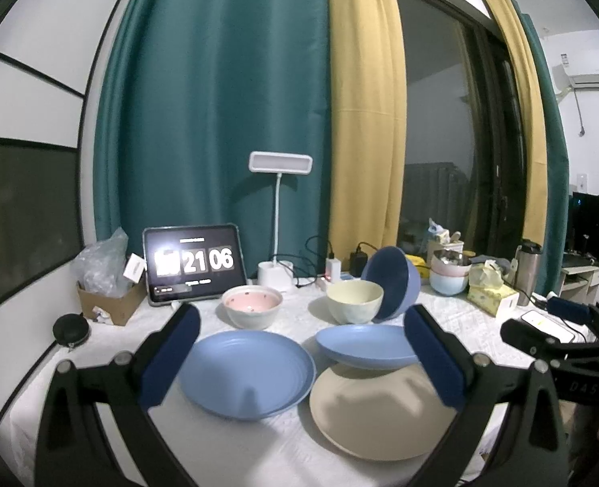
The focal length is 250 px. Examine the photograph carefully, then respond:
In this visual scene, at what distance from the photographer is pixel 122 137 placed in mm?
477

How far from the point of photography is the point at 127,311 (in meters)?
0.402

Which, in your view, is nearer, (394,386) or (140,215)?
(394,386)

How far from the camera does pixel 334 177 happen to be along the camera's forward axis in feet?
2.132

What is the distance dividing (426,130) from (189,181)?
4.397 ft

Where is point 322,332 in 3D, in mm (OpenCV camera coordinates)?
(39, 151, 402)

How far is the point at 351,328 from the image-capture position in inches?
17.17

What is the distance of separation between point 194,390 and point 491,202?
1454mm

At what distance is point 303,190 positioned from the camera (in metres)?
0.669

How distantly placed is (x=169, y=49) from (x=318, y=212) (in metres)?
0.649

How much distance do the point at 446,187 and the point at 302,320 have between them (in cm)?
129.6

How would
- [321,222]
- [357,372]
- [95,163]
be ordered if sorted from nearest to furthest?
[357,372], [95,163], [321,222]

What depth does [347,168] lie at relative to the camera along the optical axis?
632 millimetres

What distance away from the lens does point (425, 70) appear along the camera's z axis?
110.6cm

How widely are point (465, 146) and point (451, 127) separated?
0.485 feet

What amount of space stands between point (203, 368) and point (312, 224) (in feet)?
1.619

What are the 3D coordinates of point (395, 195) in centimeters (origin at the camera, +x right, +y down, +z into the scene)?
(28.6, -14.1, 68.4)

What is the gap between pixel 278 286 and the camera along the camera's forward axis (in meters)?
0.624

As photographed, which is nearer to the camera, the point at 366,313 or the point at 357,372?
the point at 357,372

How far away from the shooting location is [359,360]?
11.24 inches

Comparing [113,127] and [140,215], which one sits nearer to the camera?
[113,127]

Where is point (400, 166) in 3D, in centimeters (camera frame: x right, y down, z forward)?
(29.7, -22.5, 65.7)

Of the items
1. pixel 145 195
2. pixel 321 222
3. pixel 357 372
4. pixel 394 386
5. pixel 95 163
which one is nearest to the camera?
pixel 394 386
